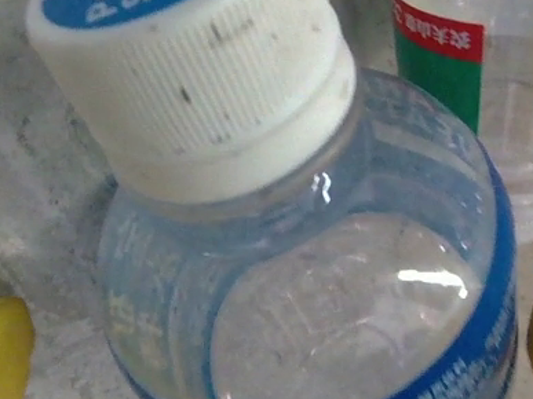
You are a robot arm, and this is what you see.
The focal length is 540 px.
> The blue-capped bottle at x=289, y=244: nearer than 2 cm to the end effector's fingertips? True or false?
False
